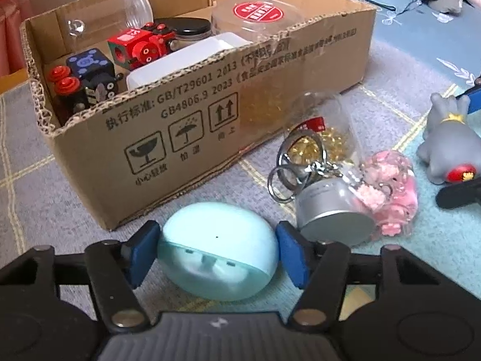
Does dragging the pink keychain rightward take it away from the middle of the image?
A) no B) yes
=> B
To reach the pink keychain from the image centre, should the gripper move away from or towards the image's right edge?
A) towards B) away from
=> A
